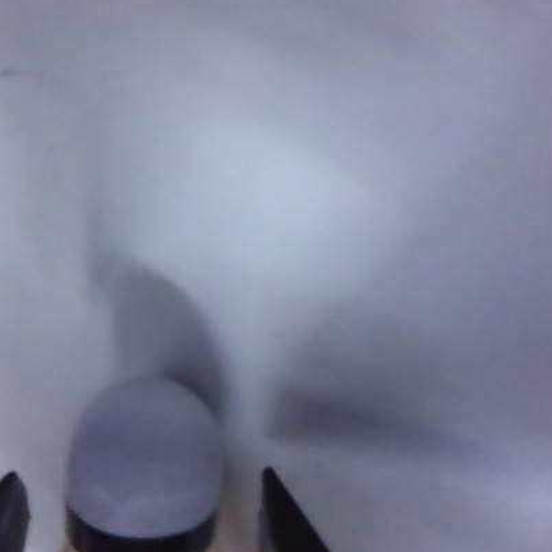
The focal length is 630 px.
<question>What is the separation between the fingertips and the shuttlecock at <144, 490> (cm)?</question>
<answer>0.2</answer>
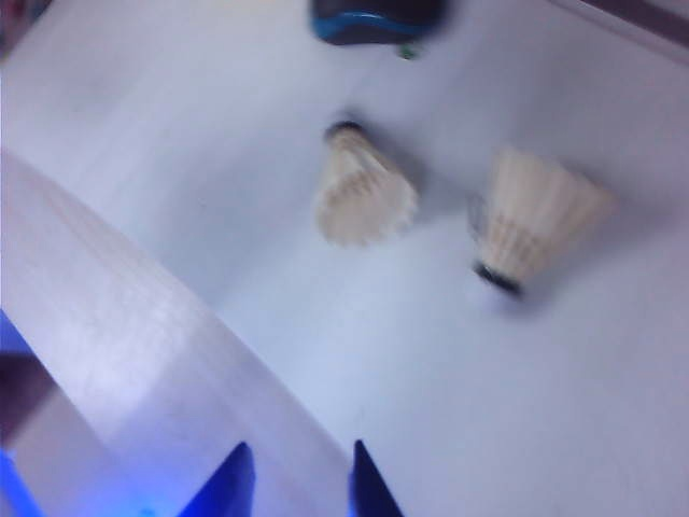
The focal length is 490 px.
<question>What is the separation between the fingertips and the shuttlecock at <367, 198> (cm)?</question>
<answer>23.9</answer>
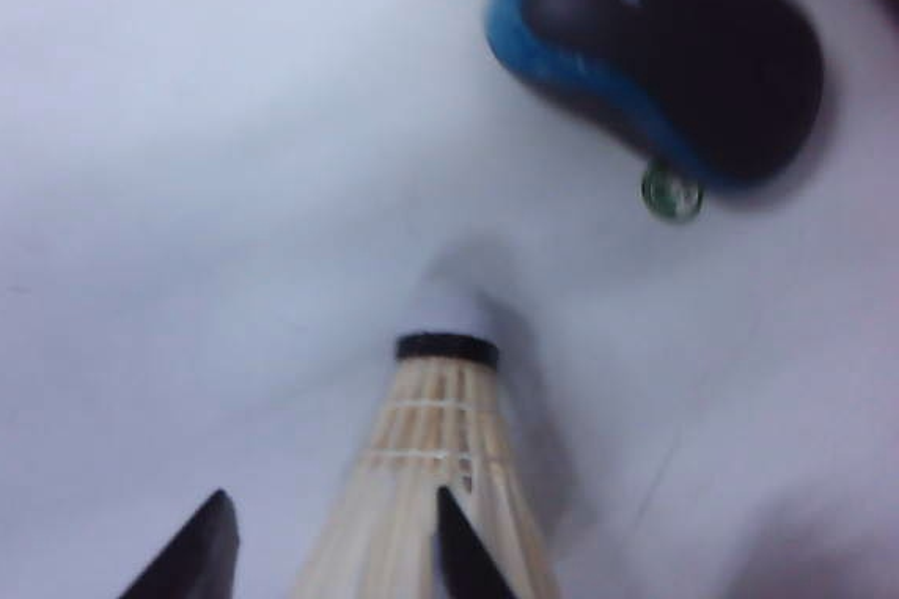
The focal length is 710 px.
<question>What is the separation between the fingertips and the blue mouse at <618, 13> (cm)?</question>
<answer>13.6</answer>
